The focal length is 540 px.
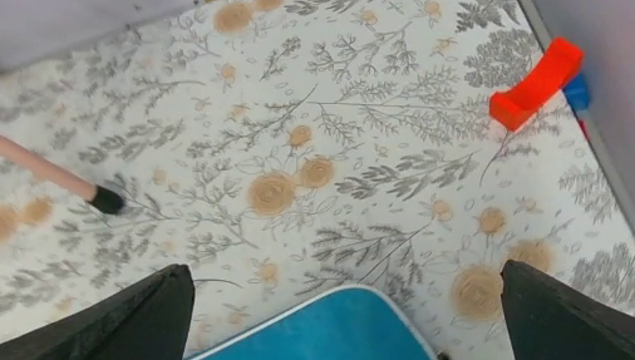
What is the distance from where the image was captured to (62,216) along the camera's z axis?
1.612 feet

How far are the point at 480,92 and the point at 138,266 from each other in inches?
12.26

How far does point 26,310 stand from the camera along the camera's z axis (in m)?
0.46

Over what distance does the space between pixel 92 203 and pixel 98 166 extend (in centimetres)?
5.7

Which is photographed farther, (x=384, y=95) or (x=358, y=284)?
(x=384, y=95)

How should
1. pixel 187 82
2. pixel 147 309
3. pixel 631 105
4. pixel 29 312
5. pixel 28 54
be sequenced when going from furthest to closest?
pixel 28 54 → pixel 187 82 → pixel 29 312 → pixel 631 105 → pixel 147 309

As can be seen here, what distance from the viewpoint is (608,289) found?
344 millimetres

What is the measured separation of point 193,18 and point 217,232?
241mm

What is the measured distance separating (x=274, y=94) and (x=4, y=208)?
0.27 m

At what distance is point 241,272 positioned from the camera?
0.42 metres

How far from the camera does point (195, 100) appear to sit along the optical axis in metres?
0.51

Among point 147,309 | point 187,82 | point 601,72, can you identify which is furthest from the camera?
point 187,82

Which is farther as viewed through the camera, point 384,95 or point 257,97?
point 257,97

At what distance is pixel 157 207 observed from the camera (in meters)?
0.47

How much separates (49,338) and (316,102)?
15.56 inches

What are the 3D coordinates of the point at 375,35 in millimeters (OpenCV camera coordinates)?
(53, -129, 491)

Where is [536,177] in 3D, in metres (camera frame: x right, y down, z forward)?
(0.162, -0.002, 0.392)

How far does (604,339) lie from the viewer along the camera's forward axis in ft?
0.28

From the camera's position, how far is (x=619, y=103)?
1.202 feet

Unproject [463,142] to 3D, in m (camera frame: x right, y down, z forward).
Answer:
(0.114, -0.029, 0.420)

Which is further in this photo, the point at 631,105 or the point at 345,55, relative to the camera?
the point at 345,55

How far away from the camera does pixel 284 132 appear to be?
0.47m

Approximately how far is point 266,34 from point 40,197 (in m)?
0.26
